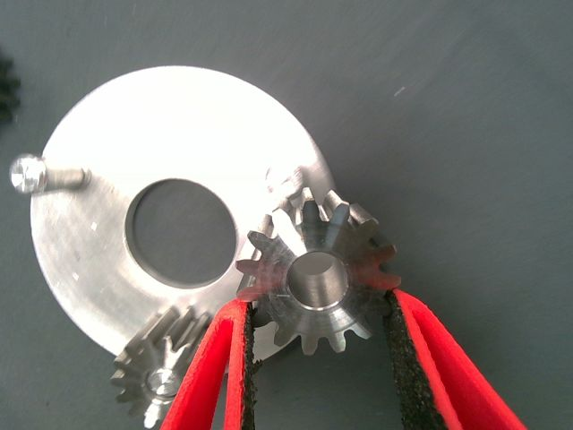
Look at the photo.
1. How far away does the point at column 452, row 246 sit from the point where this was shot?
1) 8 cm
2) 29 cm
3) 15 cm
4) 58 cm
3)
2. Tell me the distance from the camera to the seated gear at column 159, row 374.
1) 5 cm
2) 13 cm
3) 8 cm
2)
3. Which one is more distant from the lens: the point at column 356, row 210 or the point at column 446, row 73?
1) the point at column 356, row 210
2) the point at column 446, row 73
2)
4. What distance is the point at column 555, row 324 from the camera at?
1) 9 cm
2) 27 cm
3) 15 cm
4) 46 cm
3)
